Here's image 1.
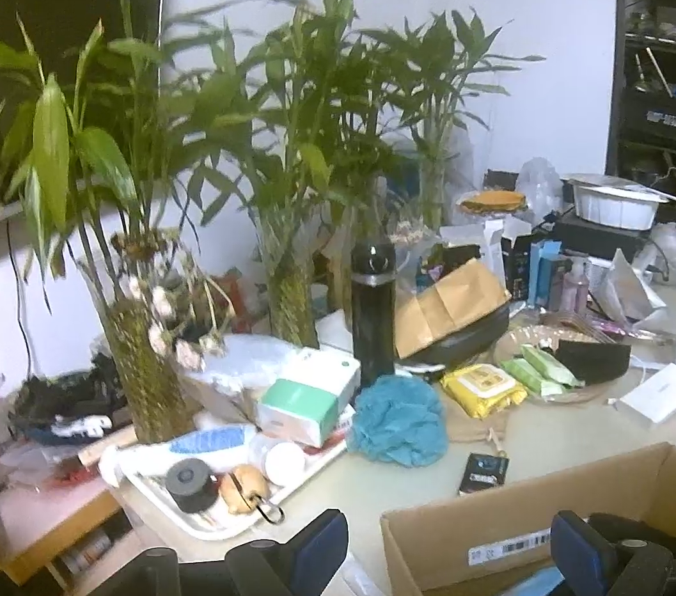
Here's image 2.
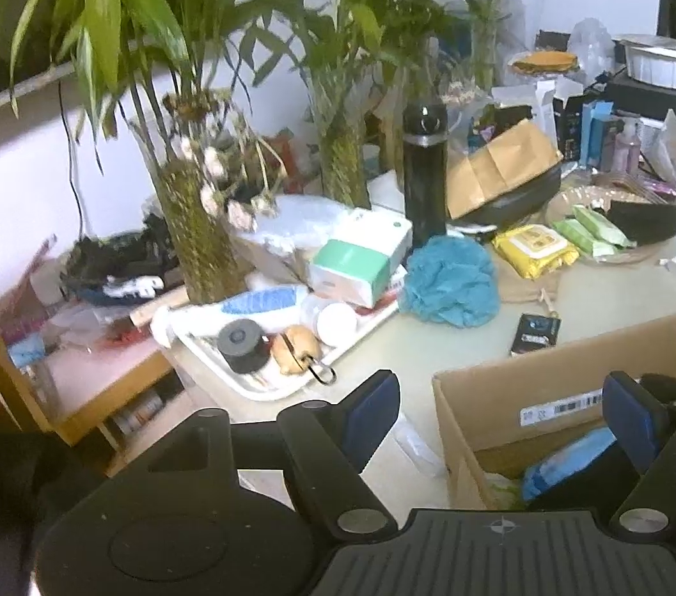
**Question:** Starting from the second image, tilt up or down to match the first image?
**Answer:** up

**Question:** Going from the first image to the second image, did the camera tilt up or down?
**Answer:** down

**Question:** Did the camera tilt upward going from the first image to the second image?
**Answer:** no

